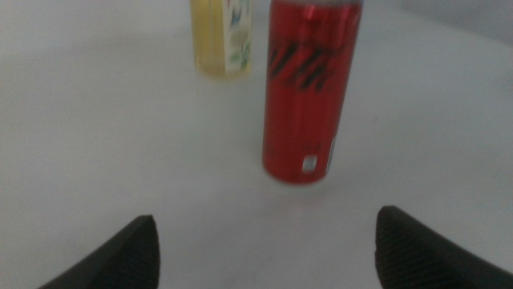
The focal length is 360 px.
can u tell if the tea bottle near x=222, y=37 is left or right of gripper Left for the tea bottle near x=222, y=37.
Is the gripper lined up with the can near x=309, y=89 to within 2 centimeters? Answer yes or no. No.
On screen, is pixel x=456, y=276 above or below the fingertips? Pixel x=456, y=276 appears below the fingertips in the image.
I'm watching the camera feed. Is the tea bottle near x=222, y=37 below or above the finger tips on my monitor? The tea bottle near x=222, y=37 appears above the finger tips in the picture.
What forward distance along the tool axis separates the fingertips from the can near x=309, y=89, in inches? 4.8 inches from the fingertips.
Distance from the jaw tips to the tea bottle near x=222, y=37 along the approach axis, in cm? That'd be 33.5 centimeters.
